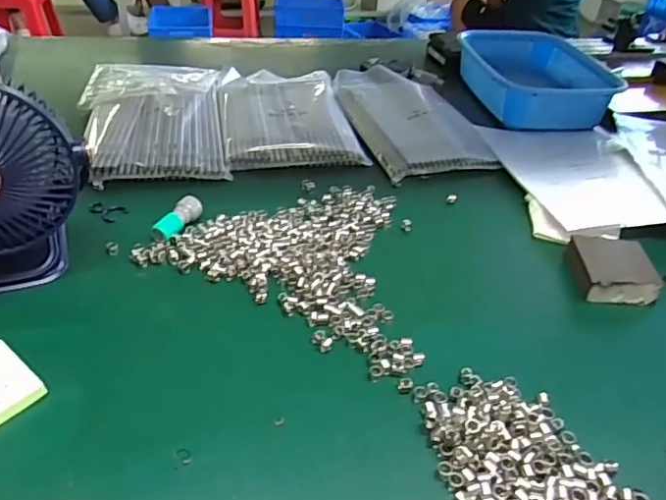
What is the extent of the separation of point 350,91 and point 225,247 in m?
0.445

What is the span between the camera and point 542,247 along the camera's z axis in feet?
2.043

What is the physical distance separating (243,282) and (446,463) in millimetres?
248

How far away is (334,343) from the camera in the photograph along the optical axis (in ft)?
1.547

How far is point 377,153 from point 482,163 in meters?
0.143

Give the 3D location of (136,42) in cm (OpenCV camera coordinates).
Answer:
(-39.0, -41.2, 111.0)

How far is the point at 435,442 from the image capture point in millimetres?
393

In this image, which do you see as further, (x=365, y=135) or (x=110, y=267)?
(x=365, y=135)

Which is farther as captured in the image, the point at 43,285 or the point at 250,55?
the point at 250,55

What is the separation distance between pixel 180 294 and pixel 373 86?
54.4cm

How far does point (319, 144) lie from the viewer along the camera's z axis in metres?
0.746

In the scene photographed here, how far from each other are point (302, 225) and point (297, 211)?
0.101ft

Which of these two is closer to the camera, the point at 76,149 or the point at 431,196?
the point at 76,149

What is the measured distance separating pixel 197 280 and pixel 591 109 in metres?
0.686

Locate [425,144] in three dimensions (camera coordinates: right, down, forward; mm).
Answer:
(126, -143, 758)

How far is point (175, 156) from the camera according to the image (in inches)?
27.30

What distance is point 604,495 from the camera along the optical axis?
0.365 metres

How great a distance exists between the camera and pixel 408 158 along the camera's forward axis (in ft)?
2.384

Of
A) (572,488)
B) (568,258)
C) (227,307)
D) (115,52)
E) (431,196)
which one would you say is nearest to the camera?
(572,488)

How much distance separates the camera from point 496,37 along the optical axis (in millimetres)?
1067

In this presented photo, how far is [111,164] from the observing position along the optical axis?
66.3 cm

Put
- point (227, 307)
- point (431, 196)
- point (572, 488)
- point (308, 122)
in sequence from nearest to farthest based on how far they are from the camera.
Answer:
point (572, 488)
point (227, 307)
point (431, 196)
point (308, 122)

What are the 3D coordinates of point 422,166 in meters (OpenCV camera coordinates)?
(0.117, -0.109, 0.726)
